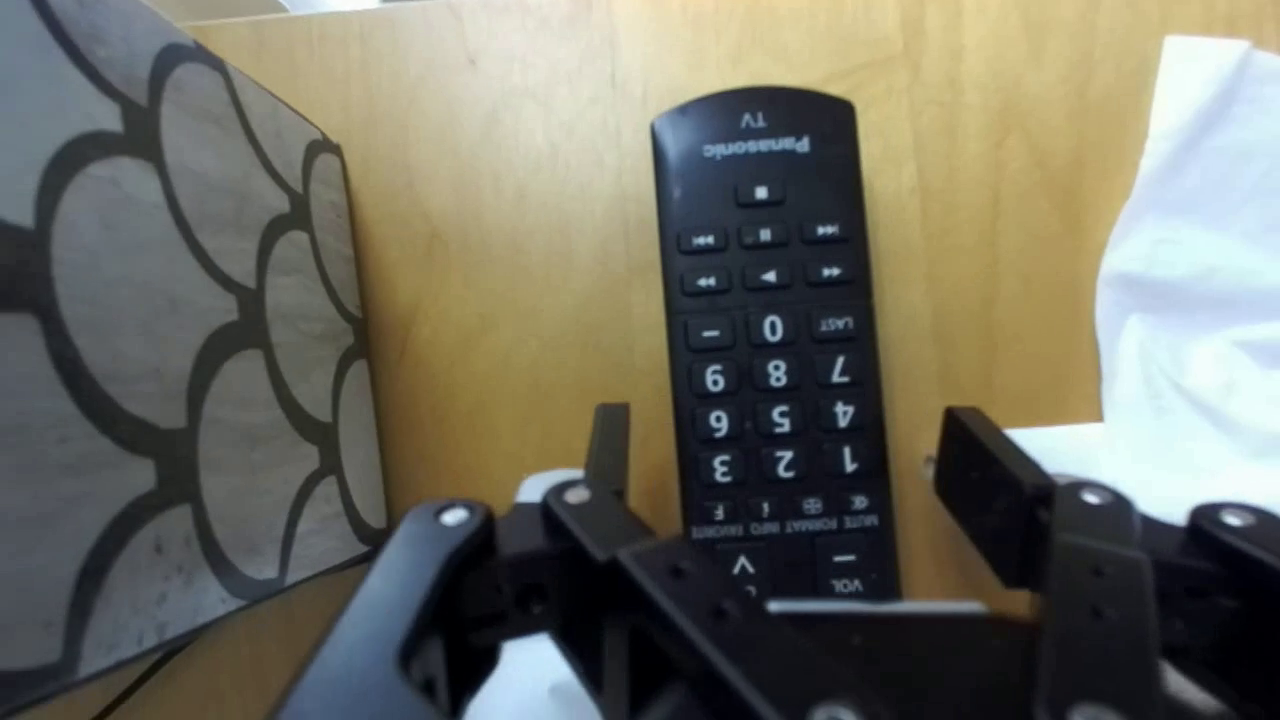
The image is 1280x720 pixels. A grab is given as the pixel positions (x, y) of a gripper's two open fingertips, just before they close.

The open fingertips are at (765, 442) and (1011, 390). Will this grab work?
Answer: No

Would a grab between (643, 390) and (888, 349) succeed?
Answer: Yes

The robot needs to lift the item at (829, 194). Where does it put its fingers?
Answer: [[624, 358], [902, 335]]

